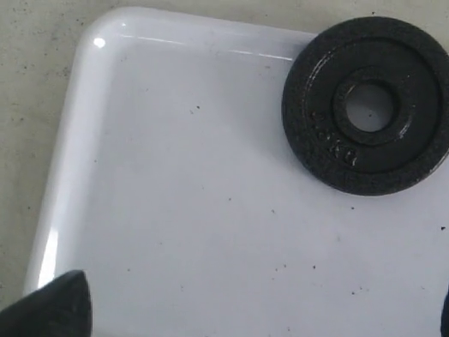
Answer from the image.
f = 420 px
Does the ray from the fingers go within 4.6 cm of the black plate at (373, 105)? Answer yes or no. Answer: no
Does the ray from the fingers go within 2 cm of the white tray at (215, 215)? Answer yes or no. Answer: no
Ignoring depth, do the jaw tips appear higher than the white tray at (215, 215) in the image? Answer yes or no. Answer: no
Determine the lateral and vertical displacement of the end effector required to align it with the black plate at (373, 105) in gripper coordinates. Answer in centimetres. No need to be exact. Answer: right: 5 cm; up: 4 cm
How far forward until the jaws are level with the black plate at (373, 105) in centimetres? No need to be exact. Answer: 12 cm
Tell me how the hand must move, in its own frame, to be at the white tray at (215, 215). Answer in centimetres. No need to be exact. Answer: left: 3 cm; down: 2 cm; forward: 11 cm
